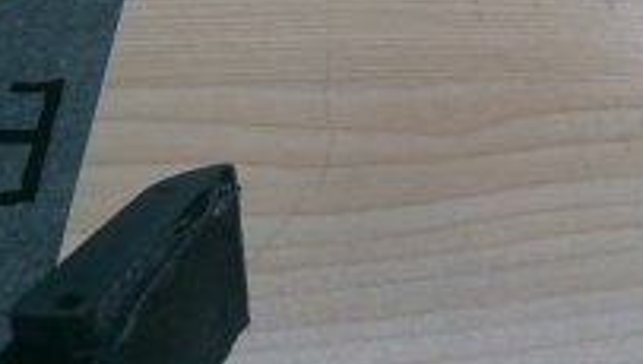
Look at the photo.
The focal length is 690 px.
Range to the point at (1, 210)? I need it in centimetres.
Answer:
85.5 cm
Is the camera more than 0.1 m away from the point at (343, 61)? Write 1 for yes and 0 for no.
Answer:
1
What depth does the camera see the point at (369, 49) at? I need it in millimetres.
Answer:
190 mm
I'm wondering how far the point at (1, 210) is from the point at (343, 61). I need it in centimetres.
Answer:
76.3 cm
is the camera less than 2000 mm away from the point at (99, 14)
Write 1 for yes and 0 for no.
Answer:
1
